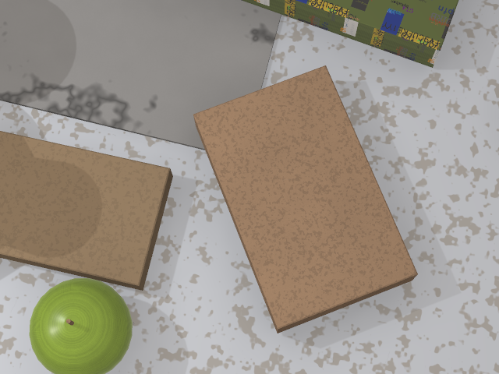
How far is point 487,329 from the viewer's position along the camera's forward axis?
596 mm

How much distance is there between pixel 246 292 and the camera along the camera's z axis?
60.5 cm

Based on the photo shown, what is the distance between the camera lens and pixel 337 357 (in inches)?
23.35

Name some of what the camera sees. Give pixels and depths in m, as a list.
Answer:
- box [303, 199]: 0.590 m

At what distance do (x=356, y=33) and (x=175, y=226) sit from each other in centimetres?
17.9

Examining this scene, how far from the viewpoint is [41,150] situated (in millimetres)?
610

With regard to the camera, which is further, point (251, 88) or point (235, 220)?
point (251, 88)

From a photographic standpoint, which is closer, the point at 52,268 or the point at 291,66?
the point at 52,268

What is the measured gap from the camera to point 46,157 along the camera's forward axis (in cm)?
60.9

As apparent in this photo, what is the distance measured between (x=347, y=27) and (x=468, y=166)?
0.12 m

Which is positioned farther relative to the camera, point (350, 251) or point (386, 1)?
point (386, 1)

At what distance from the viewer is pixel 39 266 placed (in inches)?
24.07

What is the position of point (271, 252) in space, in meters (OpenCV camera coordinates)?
(0.014, 0.041, 0.582)

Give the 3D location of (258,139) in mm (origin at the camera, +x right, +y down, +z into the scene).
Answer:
(6, -31, 601)

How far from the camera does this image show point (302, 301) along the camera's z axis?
0.57 m

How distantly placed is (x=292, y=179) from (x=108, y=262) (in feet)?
0.42

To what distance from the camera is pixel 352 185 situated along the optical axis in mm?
592

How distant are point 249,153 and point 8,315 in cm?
18.7
